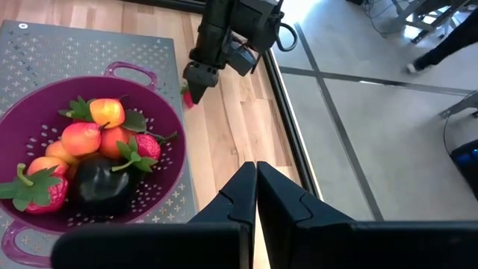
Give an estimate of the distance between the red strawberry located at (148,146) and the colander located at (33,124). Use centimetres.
10.4
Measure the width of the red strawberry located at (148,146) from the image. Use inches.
0.7
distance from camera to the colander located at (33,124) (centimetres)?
21.4
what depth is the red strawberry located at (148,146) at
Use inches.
8.5
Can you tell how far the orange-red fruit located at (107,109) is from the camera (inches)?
8.7
